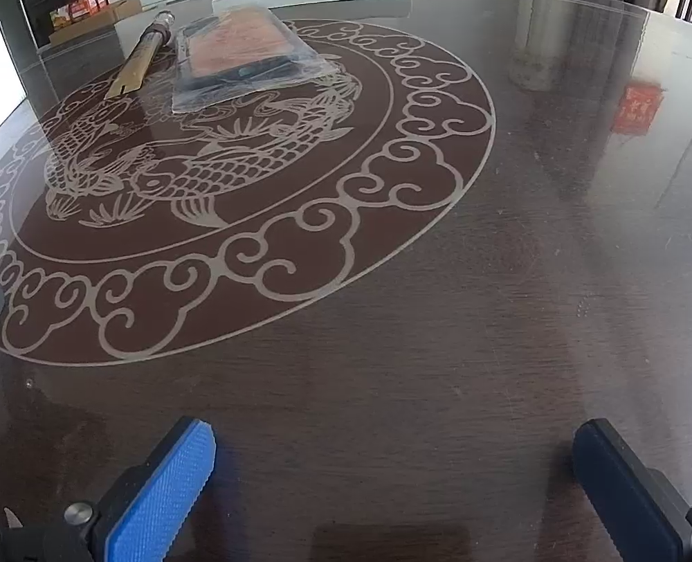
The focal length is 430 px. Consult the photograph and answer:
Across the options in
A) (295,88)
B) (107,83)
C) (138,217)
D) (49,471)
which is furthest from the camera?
(107,83)

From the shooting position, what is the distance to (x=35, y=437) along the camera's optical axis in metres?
0.118

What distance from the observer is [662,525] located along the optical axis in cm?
5.3

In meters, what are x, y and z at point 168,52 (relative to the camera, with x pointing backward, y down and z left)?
(-0.319, -0.203, 0.163)

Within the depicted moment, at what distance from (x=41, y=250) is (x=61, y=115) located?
0.177 metres

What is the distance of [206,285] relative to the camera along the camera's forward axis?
0.493 ft

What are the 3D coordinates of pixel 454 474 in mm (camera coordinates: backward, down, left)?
(-103, 52, -28)

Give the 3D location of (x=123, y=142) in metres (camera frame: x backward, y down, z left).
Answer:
(-0.225, -0.084, 0.137)

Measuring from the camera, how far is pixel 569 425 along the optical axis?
0.107m

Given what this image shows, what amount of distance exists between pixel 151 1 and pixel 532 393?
10.516 feet

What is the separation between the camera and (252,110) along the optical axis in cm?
22.6

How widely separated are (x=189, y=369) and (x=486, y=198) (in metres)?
0.130

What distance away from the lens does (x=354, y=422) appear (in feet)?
0.379

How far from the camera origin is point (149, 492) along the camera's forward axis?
77 millimetres

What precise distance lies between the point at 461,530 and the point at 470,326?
2.49 inches

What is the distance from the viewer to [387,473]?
106 millimetres

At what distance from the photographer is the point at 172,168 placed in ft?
0.654

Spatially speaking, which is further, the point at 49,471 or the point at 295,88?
the point at 295,88

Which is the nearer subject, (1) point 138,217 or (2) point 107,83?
(1) point 138,217

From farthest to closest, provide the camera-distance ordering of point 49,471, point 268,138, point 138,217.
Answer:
point 268,138 → point 138,217 → point 49,471

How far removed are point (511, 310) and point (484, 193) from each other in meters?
0.058

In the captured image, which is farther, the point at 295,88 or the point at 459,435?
the point at 295,88

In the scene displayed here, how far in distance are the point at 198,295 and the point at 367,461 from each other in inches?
3.30
